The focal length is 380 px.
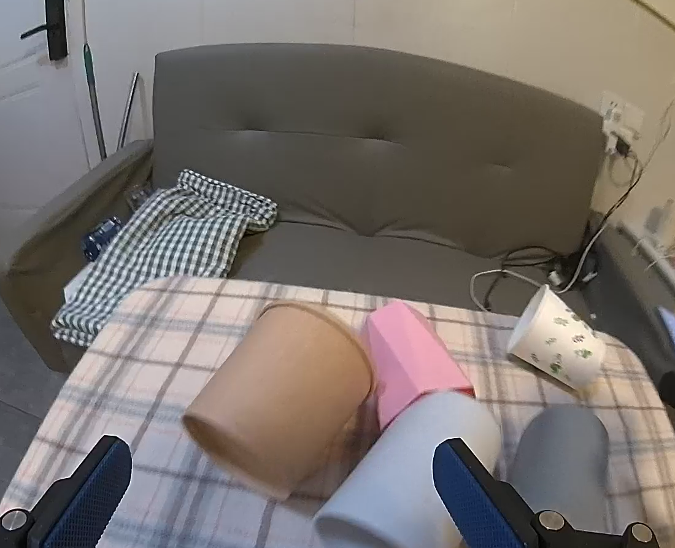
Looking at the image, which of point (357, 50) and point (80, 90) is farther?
point (80, 90)

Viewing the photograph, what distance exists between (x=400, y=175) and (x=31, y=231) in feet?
2.635

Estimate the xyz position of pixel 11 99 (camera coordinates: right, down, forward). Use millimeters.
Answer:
(-1138, -727, 897)

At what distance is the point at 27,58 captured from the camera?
816 mm

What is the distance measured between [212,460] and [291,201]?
760mm

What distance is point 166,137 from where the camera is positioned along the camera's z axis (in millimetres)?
871

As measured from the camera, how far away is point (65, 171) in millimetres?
1059

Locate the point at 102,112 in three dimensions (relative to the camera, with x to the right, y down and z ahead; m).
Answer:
(-0.700, -0.543, 0.943)

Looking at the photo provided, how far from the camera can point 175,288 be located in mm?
347

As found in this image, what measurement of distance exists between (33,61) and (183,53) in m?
0.654

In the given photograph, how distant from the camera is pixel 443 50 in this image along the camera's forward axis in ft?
2.635

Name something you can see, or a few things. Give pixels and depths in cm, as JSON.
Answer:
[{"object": "grey cup", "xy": [561, 473], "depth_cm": 15.6}, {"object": "brown paper cup", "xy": [279, 396], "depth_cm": 17.4}, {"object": "white leaf-printed paper cup", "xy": [555, 337], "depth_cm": 27.6}, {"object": "checked cloth", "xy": [171, 248], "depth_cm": 67.7}, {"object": "pink cup", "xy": [408, 365], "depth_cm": 22.3}, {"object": "grey sofa", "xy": [374, 165], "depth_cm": 85.4}]

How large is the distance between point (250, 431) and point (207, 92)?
0.884 m

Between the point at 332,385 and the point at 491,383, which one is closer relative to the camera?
the point at 332,385

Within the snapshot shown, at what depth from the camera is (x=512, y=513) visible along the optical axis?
0.066 m

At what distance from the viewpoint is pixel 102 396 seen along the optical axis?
0.755ft

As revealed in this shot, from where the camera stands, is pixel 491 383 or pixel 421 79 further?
pixel 421 79

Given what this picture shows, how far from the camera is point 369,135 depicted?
82.7 cm
